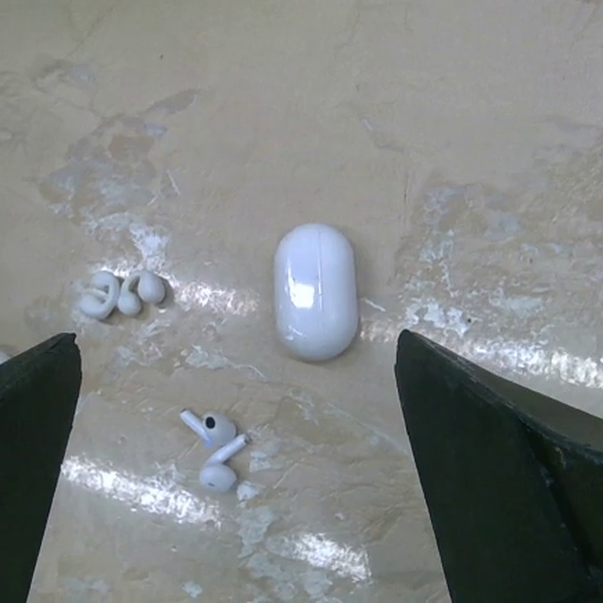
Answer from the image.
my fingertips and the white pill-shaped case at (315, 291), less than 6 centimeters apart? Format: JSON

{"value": false}

